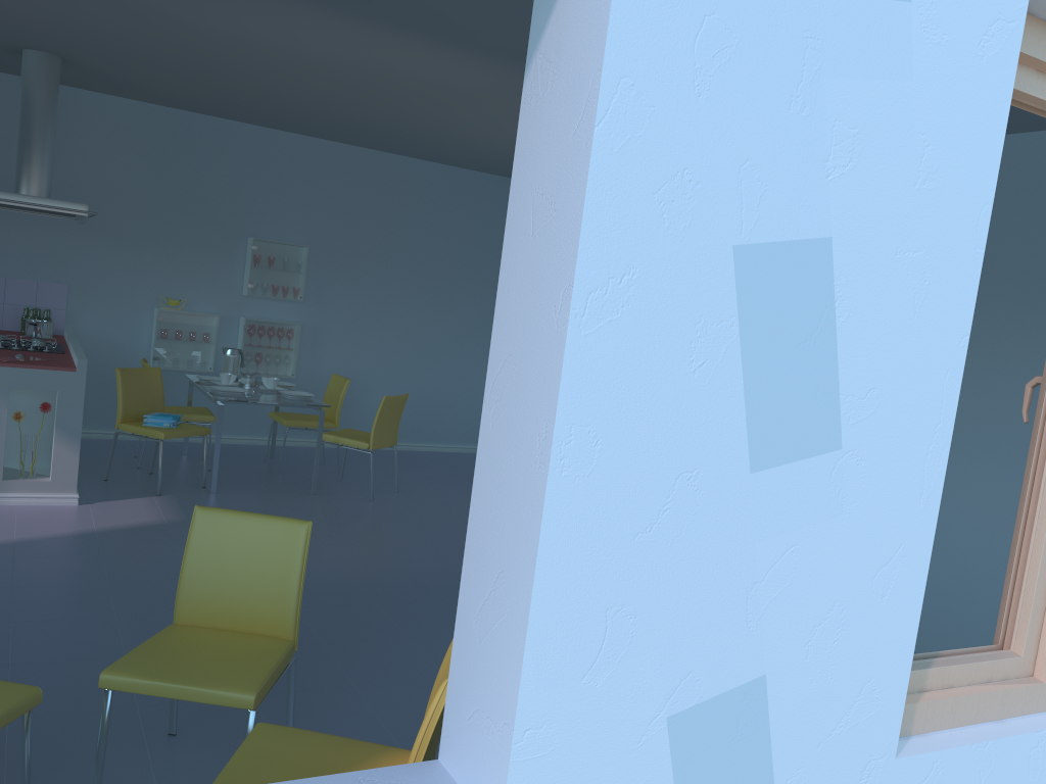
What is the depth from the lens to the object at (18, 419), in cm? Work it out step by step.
Edge pixels: (21, 411), (21, 476)
Actual span across the line of sight ≈ 34.8 cm
Span in the image = 476 − 411 = 65 px
Focal length ≈ 910 px
Distance from the camera = focal length × actual span ÷ span in the image = 910 × 34.8 ÷ 65 = 487.2 cm
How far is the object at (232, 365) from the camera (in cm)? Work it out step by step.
Edge pixels: (235, 348), (233, 381)
Actual span across the line of sight ≈ 24.4 cm
Span in the image = √((235 − 233)² + (381 − 348)²) = 33 px
Distance from the camera = focal length × actual span ÷ span in the image = 910 × 24.4 ÷ 33 = 672.8 cm
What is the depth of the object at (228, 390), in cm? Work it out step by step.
Edge pixels: (209, 388), (252, 391)
Actual span across the line of sight ≈ 28.3 cm
Span in the image = √((252 − 209)² + (391 − 388)²) = 43 px
Distance from the camera = focal length × actual span ÷ span in the image = 910 × 28.3 ÷ 43 = 598.9 cm
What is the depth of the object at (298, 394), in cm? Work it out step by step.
Edge pixels: (279, 393), (313, 395)
Actual span across the line of sight ≈ 22.8 cm
Span in the image = √((313 − 279)² + (395 − 393)²) = 34 px
Distance from the camera = focal length × actual span ÷ span in the image = 910 × 22.8 ÷ 34 = 610.2 cm
